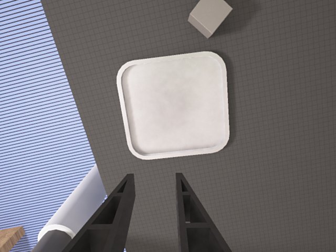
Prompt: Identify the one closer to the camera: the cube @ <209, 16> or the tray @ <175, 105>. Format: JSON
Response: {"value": "cube"}

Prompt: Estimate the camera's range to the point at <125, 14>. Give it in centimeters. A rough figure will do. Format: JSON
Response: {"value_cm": 36}

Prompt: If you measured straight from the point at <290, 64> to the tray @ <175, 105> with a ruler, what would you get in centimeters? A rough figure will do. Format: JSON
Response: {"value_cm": 22}

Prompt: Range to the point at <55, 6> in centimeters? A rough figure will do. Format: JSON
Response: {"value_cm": 36}

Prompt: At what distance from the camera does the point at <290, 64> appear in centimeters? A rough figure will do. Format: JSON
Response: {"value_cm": 38}

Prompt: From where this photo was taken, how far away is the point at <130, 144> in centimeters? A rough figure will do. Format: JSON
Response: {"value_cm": 41}

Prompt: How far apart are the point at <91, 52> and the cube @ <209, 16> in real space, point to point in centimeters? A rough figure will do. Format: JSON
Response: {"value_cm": 21}

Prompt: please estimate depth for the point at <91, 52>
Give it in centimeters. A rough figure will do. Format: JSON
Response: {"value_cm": 38}

